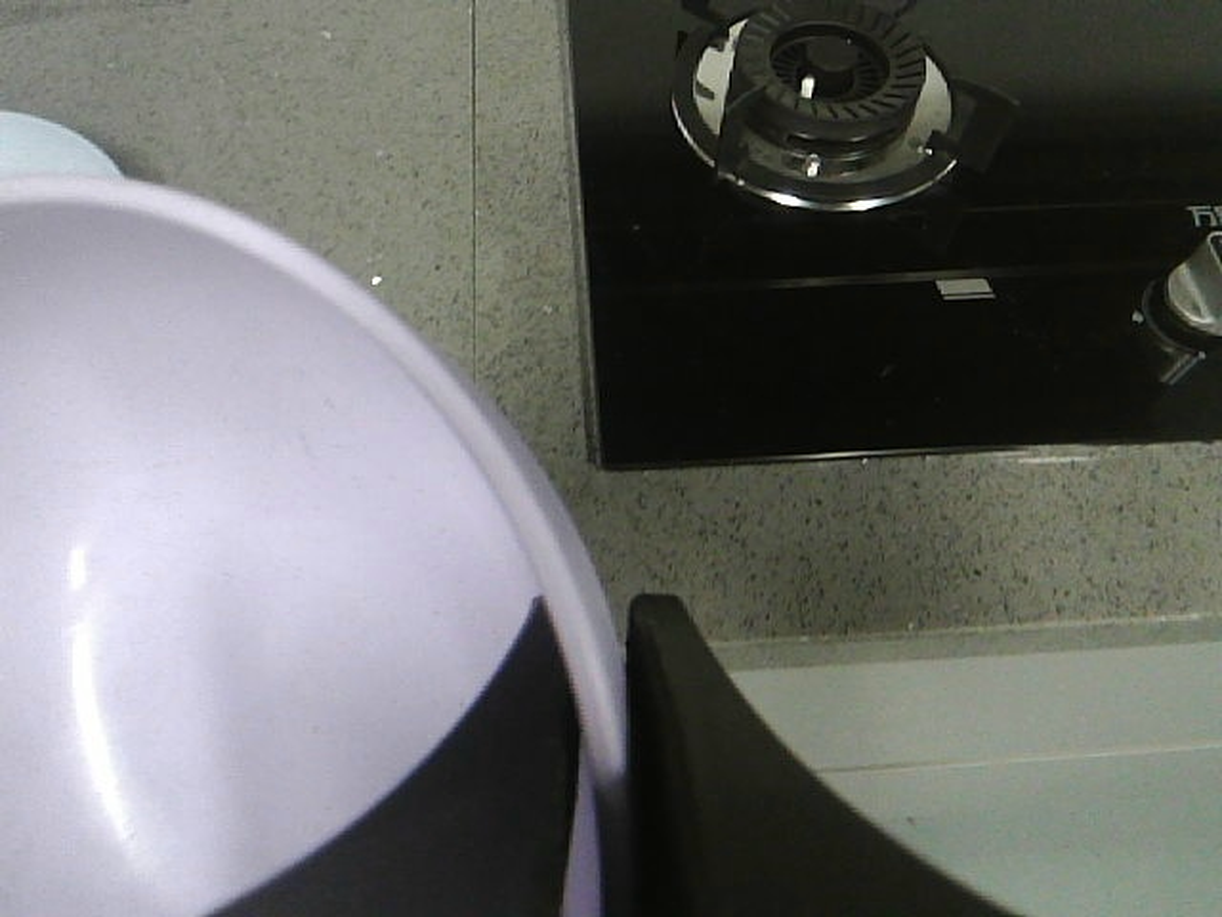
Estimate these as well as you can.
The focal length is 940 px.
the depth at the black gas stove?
51.7 centimeters
